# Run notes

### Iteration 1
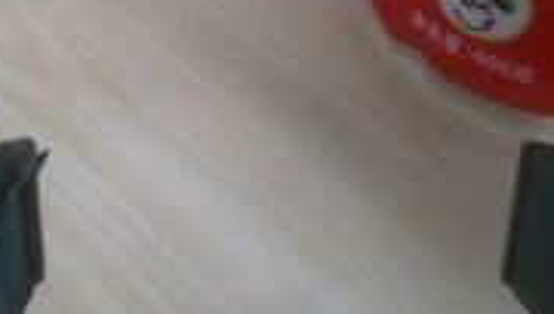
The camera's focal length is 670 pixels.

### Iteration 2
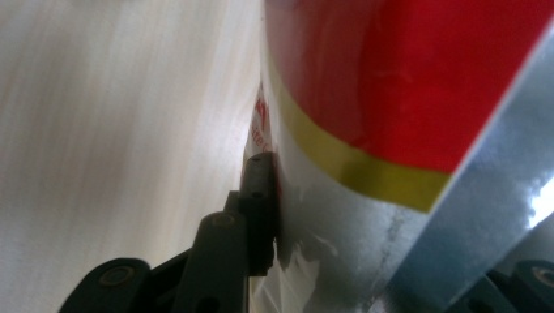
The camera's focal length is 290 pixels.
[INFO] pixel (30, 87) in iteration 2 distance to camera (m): 0.131

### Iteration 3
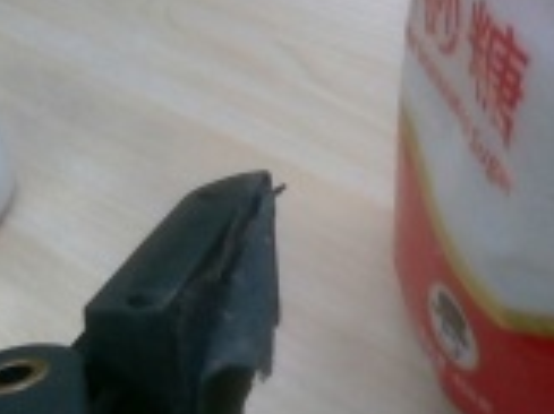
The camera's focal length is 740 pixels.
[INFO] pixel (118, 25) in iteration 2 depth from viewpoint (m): 0.160
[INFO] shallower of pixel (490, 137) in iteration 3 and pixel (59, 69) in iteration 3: pixel (490, 137) in iteration 3
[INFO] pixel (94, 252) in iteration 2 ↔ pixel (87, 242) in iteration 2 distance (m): 0.010
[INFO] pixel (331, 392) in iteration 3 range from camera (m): 0.209
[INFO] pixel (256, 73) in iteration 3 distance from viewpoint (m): 0.338
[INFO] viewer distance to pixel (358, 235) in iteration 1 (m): 0.154
